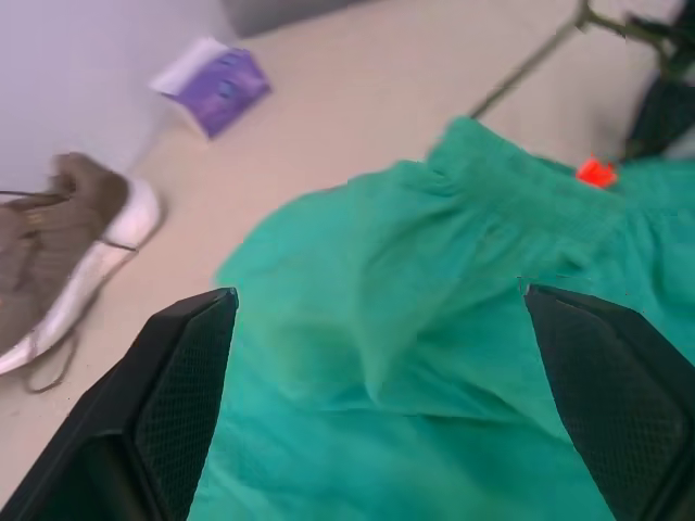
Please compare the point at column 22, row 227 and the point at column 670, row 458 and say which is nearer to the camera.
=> The point at column 670, row 458.
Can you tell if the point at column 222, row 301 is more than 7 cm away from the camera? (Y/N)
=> Y.
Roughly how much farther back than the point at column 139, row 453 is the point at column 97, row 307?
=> About 39.2 cm.
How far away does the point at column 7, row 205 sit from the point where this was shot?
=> About 40.1 cm.
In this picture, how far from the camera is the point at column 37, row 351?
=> About 42.0 cm.
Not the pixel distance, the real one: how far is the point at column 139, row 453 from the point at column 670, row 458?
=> About 7.5 cm.
